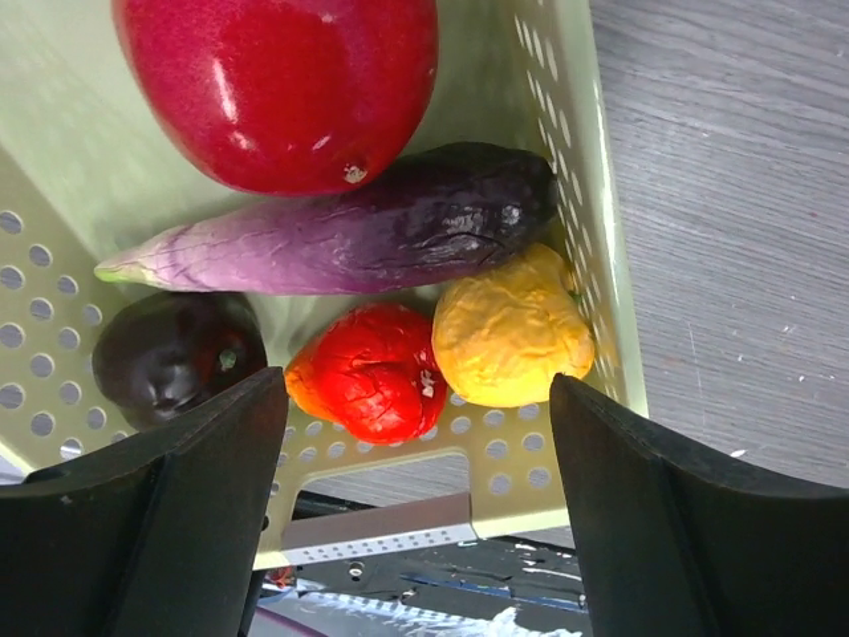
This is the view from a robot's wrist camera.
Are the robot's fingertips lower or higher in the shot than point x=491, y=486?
higher
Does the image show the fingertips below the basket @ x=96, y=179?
yes
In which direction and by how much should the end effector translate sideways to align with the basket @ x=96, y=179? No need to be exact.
5 inches left
